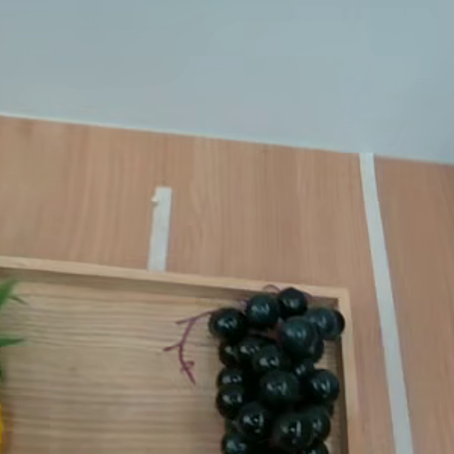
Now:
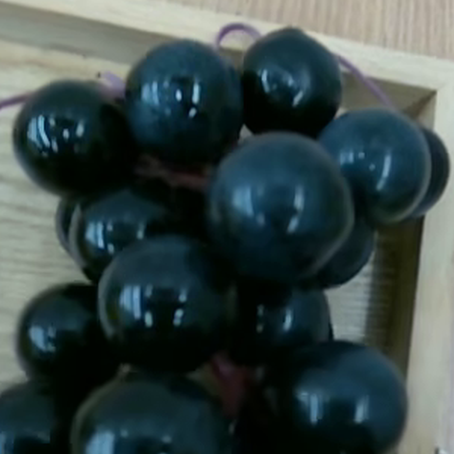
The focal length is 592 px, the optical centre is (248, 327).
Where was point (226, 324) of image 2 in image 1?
[290, 361]
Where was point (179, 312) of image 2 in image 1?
[276, 363]
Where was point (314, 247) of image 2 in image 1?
[311, 337]
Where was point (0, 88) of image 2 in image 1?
[186, 312]
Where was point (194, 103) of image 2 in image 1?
[267, 310]
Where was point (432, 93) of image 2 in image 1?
[336, 299]
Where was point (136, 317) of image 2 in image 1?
[266, 365]
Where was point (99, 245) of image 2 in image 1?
[245, 350]
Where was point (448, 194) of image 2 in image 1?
[348, 330]
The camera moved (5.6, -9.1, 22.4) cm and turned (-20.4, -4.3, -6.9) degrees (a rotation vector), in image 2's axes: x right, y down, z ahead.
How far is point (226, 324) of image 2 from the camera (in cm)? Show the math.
Same point in image 1: (290, 361)
Lens distortion: small
Corrected for the turn = (290, 361) rotated by (20.4, 4.3, 6.9) degrees = (347, 153)
Disparity in y = 153 − 324 = -171 px
Pixels from centre = 153 − 327 = -174 px
Depth = (focal length × move down − pixels from centre × move ahead) ÷ disparity = (592 × (-9.1) − (-174) × 22.4) ÷ (-171) = (-5387.2 − (-3897.6)) ÷ (-171) = -1489.6 ÷ (-171) = 8.7 cm
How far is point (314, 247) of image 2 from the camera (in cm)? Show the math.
Same point in image 1: (311, 337)
Lens distortion: small
Corrected for the turn = (311, 337) rotated by (20.4, 4.3, 6.9) degrees = (373, 129)
Disparity in y = 129 − 247 = -118 px
Pixels from centre = 129 − 327 = -198 px
Depth = (focal length × move down − pixels from centre × move ahead) ÷ disparity = (592 × (-9.1) − (-198) × 22.4) ÷ (-118) = (-5387.2 − (-4435.2)) ÷ (-118) = -952 ÷ (-118) = 8.1 cm
